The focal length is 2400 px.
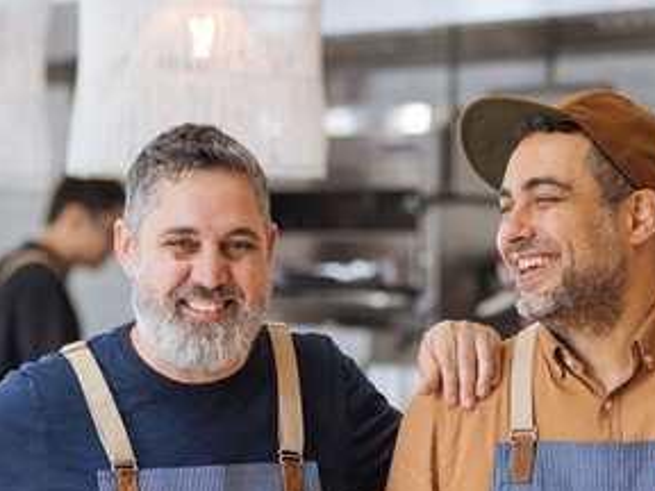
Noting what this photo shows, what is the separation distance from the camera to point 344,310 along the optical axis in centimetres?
731

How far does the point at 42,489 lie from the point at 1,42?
5.60 ft

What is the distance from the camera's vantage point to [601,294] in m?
2.80

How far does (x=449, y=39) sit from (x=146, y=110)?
260 centimetres

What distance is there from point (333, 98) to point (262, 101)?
4.01m

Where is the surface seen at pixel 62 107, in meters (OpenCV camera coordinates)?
(-0.94, -0.49, 8.50)

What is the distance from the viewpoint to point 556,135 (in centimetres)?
283

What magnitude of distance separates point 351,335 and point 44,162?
2631 mm

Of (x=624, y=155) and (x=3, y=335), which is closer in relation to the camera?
(x=624, y=155)

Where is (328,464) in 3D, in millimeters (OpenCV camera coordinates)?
(1, 279, 3046)

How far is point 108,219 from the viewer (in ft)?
19.0

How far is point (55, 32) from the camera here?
7.00 metres

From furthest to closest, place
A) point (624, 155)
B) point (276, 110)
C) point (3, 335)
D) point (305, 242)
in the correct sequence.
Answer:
point (305, 242) → point (3, 335) → point (276, 110) → point (624, 155)

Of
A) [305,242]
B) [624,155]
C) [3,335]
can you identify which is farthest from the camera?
[305,242]

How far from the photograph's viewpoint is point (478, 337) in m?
2.89

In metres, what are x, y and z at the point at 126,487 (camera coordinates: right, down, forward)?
(-0.24, 0.29, 2.90)

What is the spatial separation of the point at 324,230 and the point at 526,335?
4.43m

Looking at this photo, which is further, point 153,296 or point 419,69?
point 419,69

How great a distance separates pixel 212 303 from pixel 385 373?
13.5ft

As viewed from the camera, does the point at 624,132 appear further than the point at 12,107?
No

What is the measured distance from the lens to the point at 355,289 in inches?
281

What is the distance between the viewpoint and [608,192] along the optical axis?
2.81 metres

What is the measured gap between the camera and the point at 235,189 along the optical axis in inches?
114
